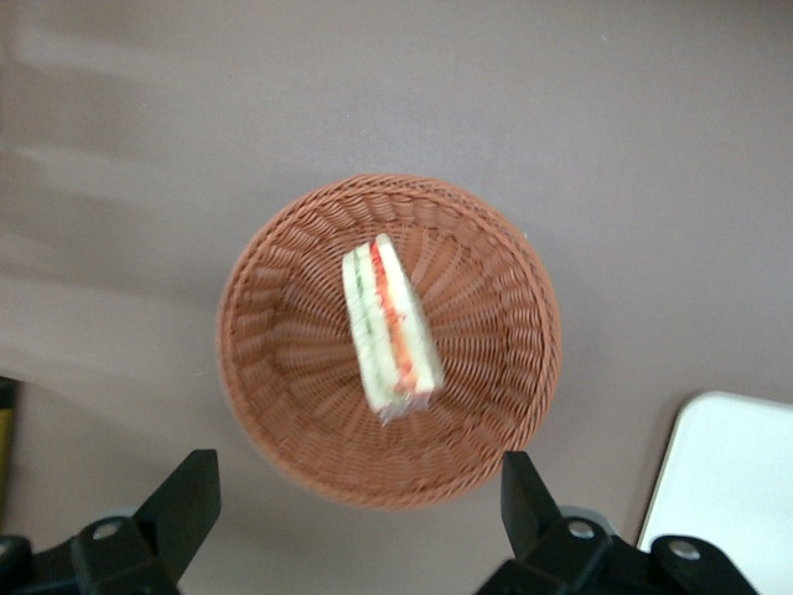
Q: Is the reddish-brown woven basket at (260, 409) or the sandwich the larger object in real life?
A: The reddish-brown woven basket
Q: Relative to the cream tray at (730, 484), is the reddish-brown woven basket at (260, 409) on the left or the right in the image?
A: Left
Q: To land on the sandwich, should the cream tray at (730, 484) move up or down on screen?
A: Up
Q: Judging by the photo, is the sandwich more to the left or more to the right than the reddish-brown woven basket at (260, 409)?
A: Right
